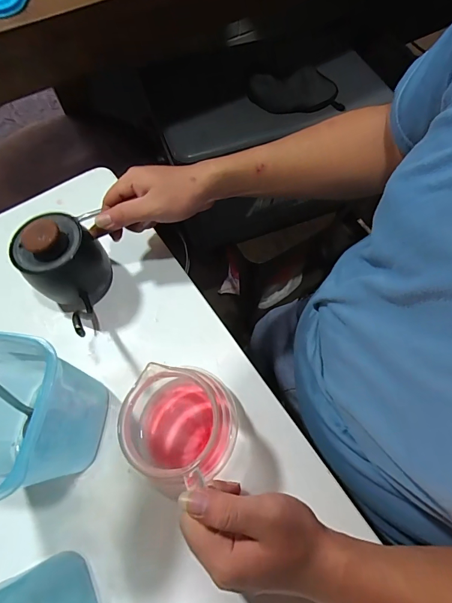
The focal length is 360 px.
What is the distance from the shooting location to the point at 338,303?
12.62 inches

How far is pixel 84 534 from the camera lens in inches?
13.80

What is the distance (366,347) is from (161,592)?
0.263 metres

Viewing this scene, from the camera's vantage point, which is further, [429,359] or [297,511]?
[297,511]

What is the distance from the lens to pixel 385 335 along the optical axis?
0.262 meters

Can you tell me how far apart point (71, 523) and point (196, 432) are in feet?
0.423

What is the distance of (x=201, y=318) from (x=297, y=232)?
0.685 m

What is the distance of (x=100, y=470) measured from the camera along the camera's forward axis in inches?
14.41

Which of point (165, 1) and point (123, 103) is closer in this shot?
point (165, 1)

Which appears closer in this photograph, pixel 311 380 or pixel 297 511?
pixel 297 511

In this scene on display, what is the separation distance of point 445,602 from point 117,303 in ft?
1.210

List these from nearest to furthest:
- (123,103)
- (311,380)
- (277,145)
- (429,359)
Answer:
(429,359) → (277,145) → (311,380) → (123,103)

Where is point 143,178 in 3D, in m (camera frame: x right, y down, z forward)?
(-0.083, -0.126, 0.349)

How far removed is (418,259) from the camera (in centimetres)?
21.3

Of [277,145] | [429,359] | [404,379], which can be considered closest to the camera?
[429,359]

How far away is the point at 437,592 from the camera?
10.44 inches

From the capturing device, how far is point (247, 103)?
68.3 cm

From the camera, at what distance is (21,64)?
392 millimetres

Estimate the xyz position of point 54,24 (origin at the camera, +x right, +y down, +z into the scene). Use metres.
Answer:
(-0.193, -0.312, 0.366)

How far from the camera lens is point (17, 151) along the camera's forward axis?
73.5cm

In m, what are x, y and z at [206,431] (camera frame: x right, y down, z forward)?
(-0.018, 0.123, 0.375)

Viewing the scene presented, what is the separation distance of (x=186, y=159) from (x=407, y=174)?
48.6cm

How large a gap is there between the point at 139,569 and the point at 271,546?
0.442 feet
